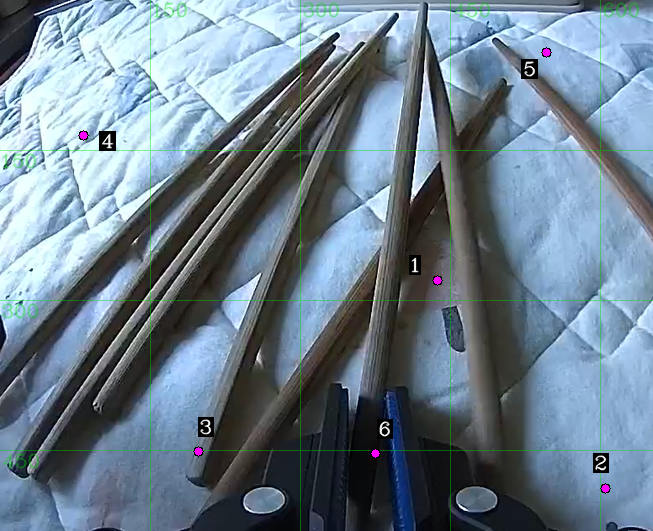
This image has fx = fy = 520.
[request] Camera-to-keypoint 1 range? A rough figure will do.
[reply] about 15 cm
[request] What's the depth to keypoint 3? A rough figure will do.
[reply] about 12 cm
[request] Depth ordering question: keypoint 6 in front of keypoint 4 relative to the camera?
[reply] yes
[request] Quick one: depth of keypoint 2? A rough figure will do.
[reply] about 10 cm
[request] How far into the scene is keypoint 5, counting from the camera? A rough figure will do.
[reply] about 23 cm
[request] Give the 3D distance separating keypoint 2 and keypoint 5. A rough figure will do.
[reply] about 21 cm
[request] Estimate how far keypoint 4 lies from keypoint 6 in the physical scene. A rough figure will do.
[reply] about 24 cm
